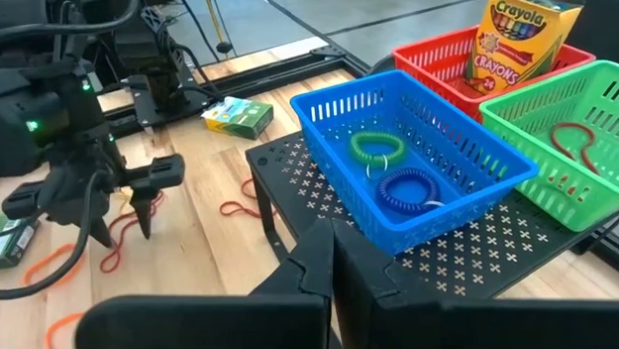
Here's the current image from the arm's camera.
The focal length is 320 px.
Of the spot at (362, 19) and the spot at (478, 42), the one sitting further away is the spot at (362, 19).
Of the spot at (184, 130) and the spot at (195, 322), the one sitting further away is the spot at (184, 130).
The spot at (334, 64) appears at a camera distance of 69.3 cm.
Looking through the camera, the spot at (430, 168) is about 27.8 cm away.
The spot at (274, 162) sits 30.0 cm from the camera.
In the real scene, the spot at (274, 162) and the spot at (478, 42) are separated by 25.3 cm, point to point.
The spot at (362, 19) and the spot at (334, 64) sit about 289.5 cm from each other.
